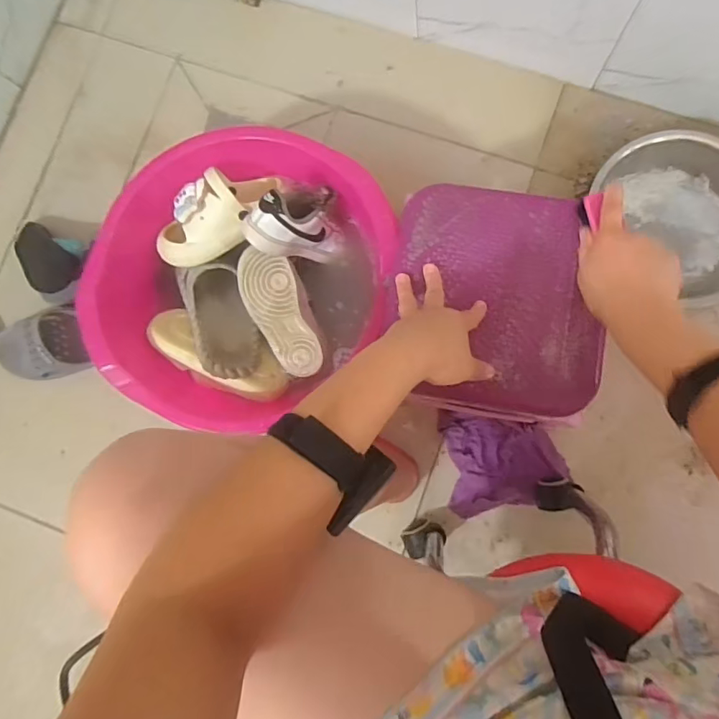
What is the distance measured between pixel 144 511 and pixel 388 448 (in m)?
0.41

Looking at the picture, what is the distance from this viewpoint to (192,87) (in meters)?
0.88

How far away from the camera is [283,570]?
1.099 feet

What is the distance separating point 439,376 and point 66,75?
92.8 centimetres

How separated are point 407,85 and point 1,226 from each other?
2.505 feet

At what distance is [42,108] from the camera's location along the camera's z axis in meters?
0.91

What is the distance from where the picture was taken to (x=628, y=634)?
1.508 ft

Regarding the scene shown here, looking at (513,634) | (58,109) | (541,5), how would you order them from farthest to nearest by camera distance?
(58,109) > (541,5) > (513,634)

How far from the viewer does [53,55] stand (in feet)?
3.00

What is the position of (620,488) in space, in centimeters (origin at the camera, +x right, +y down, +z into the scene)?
(37.7, 18.3, 71.1)

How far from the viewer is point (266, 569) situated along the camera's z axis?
31.9 centimetres

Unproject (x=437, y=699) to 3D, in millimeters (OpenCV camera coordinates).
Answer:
(57, 239, 377)

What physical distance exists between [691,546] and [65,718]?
68.2 cm

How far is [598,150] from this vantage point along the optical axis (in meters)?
0.75

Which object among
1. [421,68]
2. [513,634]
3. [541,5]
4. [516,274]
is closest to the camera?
[513,634]

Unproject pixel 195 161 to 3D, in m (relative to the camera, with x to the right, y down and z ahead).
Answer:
(-0.222, -0.273, 0.690)

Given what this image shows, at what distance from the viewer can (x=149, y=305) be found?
28.74 inches

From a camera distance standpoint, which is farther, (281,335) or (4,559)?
(4,559)

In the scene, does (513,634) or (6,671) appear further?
(6,671)

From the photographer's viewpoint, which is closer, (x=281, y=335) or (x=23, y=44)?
(x=281, y=335)

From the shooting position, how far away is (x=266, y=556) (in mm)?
320

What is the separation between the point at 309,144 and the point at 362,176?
3.44 inches

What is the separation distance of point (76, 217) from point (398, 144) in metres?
0.58
